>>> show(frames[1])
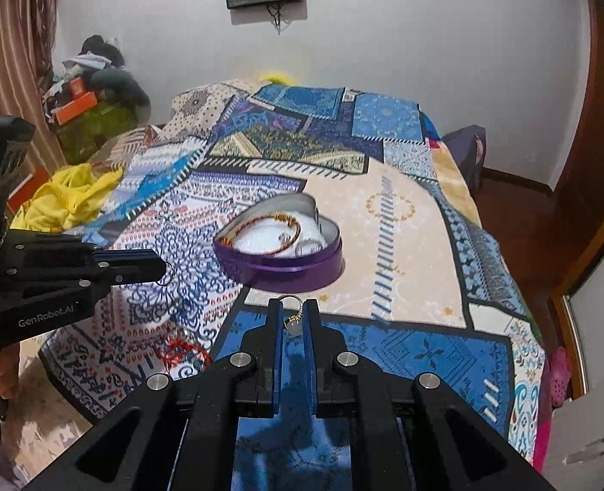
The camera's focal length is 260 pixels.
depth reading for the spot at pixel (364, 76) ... 46.6 inches
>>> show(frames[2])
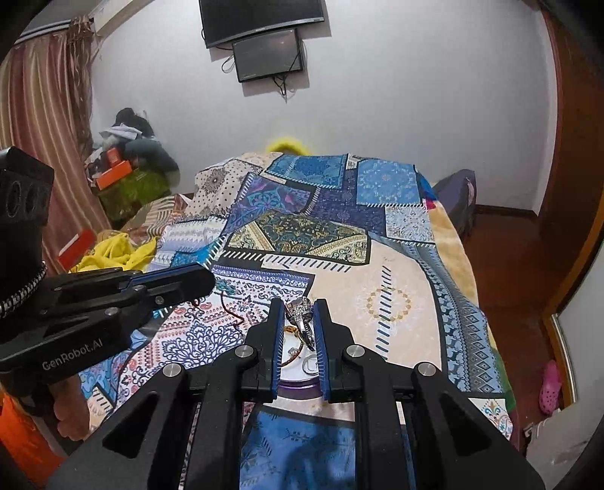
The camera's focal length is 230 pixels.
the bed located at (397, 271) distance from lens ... 11.8 inches
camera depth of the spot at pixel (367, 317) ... 9.7 inches
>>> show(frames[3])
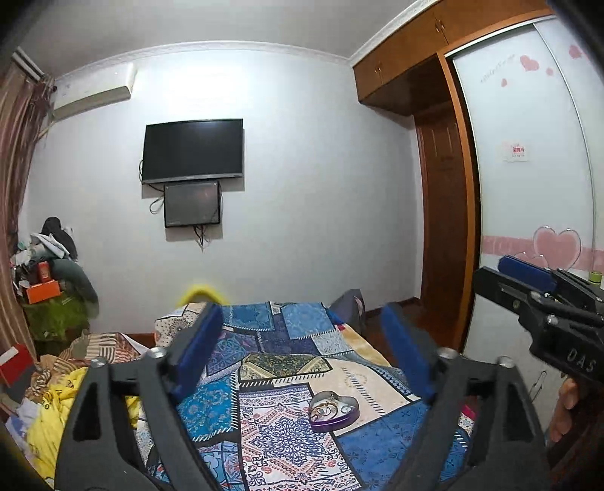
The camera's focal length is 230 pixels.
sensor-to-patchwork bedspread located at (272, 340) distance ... 33.5 inches
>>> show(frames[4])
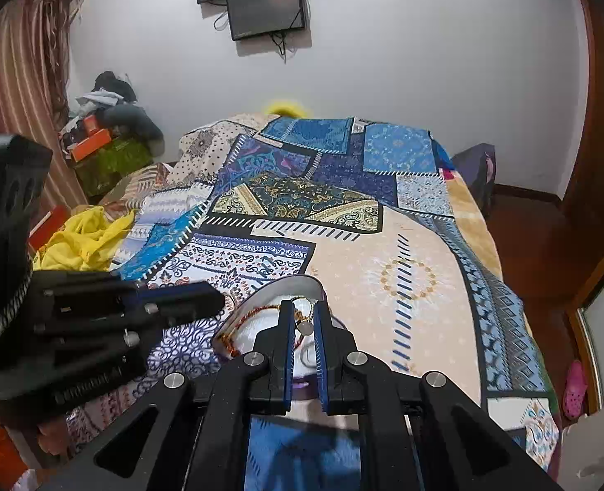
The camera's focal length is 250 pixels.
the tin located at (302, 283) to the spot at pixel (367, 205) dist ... 7.1 inches
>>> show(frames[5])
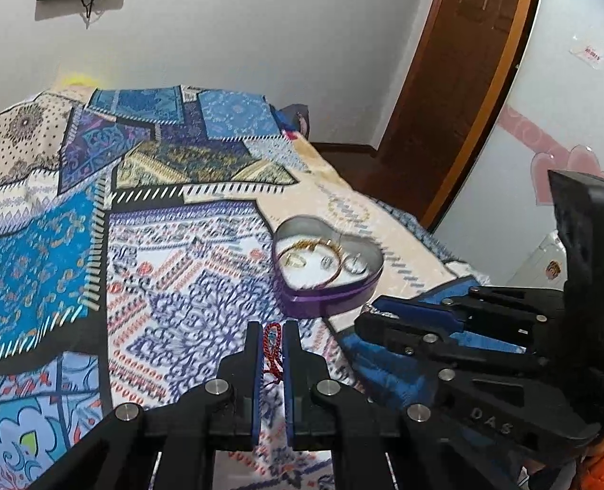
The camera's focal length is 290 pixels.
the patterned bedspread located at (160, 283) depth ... 8.7 inches
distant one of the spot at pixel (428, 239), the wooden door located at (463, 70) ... The wooden door located at (463, 70)
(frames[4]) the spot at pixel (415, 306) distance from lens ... 7.8 inches
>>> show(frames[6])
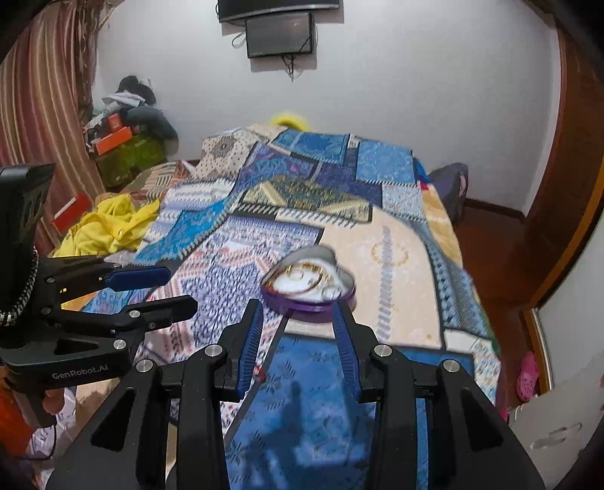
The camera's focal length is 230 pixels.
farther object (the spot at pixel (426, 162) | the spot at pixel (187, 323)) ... The spot at pixel (426, 162)
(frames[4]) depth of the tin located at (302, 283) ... 8.4 inches
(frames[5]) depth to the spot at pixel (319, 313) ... 8.9 inches
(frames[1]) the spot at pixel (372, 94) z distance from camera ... 27.3 inches
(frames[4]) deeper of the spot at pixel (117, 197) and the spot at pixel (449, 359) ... The spot at pixel (117, 197)
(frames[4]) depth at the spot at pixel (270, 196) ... 14.0 inches
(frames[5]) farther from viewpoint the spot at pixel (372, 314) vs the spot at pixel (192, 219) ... The spot at pixel (192, 219)
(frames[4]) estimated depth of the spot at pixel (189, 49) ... 42.2 inches
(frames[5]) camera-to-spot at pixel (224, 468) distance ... 4.5 inches
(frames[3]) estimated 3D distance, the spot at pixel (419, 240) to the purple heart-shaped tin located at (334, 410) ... 85.2 inches
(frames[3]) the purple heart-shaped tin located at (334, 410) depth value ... 14.3 inches
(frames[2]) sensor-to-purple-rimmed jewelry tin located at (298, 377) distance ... 7.1 inches
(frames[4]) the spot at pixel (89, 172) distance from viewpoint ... 46.5 inches
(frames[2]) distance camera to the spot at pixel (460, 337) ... 7.6 inches
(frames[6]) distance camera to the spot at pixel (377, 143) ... 28.5 inches
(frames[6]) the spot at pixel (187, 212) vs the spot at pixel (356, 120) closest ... The spot at pixel (187, 212)
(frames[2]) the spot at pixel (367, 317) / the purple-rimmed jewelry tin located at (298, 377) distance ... 4.3 inches
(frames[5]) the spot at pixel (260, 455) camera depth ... 5.1 inches
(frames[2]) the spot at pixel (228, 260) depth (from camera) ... 14.9 inches
